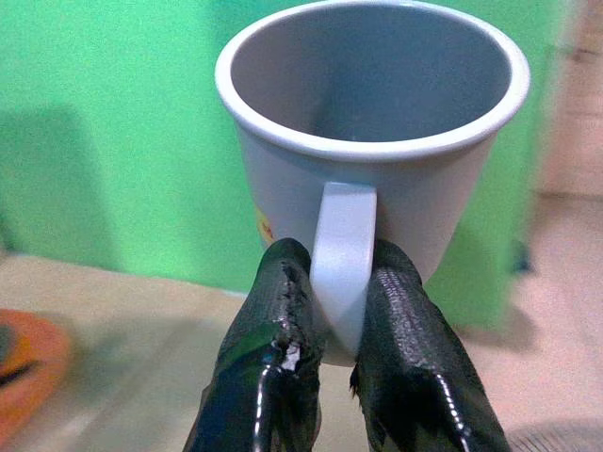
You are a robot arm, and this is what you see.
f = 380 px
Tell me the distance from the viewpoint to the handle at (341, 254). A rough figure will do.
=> 7cm
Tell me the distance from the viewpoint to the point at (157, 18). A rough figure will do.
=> 30cm
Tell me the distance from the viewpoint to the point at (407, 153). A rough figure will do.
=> 8cm
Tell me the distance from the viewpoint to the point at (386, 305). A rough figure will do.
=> 7cm
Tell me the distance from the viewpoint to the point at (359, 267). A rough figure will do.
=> 7cm
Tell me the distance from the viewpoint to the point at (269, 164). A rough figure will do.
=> 10cm
